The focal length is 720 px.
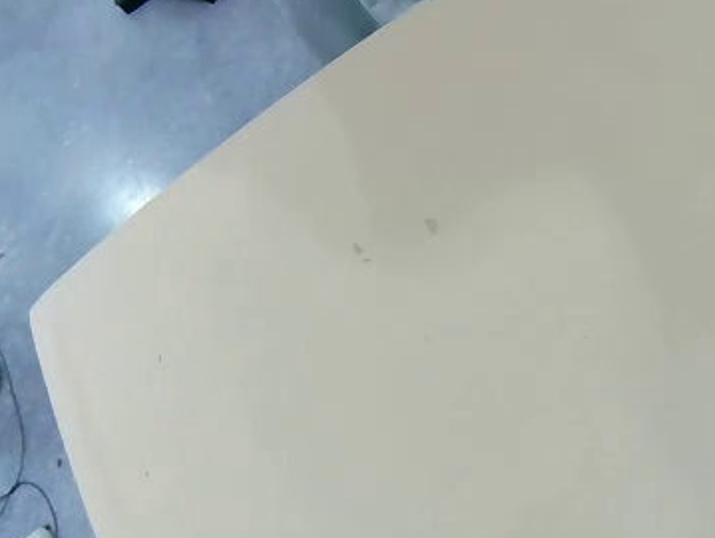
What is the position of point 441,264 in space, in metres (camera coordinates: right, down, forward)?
(0.058, -0.004, 0.502)

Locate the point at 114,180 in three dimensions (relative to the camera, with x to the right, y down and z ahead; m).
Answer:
(-0.663, -0.249, 1.885)

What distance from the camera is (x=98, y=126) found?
6.504 ft

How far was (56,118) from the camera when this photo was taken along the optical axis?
81.99 inches

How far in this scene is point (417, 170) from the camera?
0.53 meters

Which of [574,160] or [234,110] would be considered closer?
[574,160]

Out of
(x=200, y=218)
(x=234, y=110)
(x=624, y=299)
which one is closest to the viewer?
(x=624, y=299)

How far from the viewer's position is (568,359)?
0.44m

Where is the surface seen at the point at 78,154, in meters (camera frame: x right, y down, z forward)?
(-0.814, -0.344, 1.983)

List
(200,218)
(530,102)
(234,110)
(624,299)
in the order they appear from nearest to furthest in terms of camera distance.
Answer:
(624,299), (530,102), (200,218), (234,110)

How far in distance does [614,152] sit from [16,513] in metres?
1.83

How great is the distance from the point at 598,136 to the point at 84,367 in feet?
1.53

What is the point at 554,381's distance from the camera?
44.4 cm

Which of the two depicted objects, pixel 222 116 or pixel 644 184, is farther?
pixel 222 116

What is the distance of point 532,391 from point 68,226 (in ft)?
5.72

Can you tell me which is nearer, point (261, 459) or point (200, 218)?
point (261, 459)

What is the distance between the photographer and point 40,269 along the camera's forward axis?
1.92 metres

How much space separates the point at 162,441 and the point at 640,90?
453mm

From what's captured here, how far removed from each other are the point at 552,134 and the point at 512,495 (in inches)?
9.96

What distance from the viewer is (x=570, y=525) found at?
1.351 feet

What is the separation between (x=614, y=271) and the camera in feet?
1.48

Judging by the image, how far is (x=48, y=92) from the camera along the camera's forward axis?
2145 millimetres

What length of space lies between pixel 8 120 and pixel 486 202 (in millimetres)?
2167
